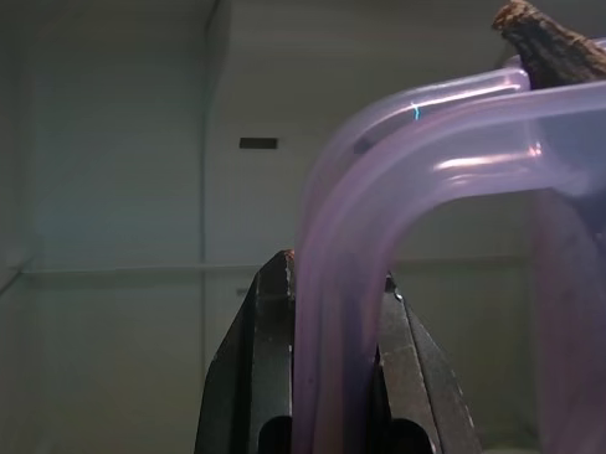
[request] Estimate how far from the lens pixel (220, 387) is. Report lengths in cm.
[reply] About 6.7 centimetres.
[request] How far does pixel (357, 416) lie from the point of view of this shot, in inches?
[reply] Estimated at 2.8 inches.
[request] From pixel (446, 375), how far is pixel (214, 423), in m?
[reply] Somewhere around 0.033 metres.
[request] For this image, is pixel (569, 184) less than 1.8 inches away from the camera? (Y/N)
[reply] N
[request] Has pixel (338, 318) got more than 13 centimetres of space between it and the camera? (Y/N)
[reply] N
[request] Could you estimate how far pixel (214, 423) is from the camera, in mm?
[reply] Maybe 64 millimetres.
